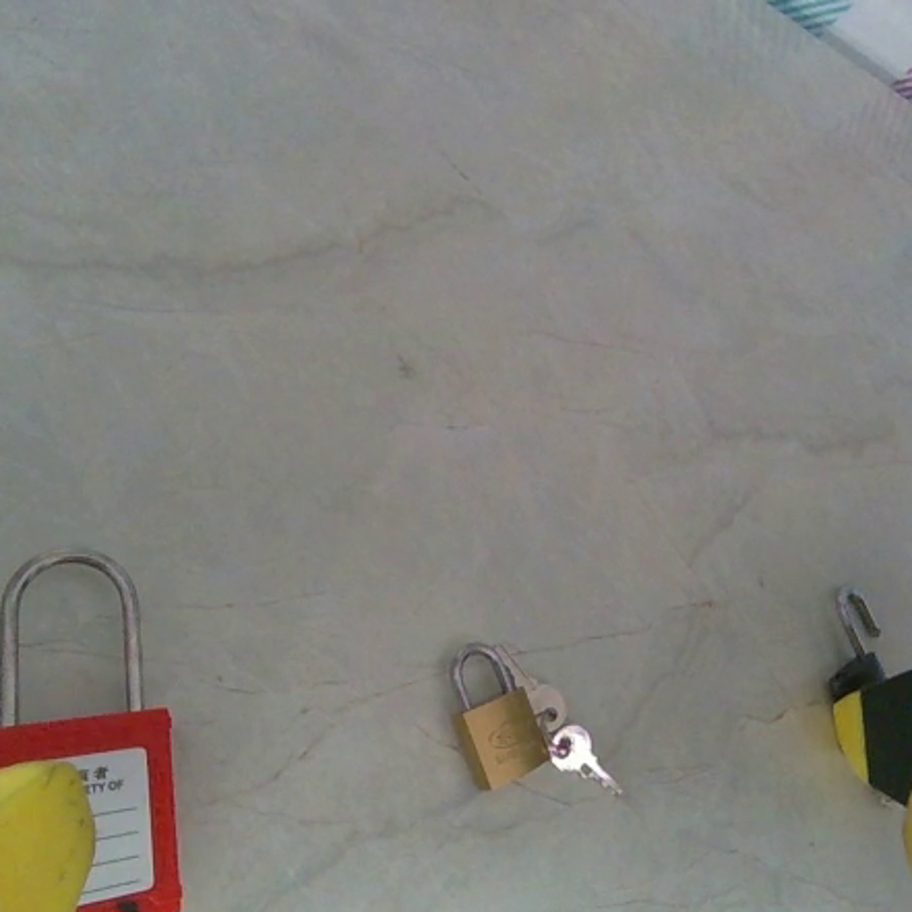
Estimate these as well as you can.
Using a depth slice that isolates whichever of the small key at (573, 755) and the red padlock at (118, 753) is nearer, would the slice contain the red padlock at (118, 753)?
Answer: Yes.
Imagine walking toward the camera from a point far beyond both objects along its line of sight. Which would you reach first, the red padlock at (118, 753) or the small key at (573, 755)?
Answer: The small key.
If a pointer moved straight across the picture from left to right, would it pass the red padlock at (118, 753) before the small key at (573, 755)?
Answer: Yes.
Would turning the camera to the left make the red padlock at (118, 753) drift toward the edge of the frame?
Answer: No.
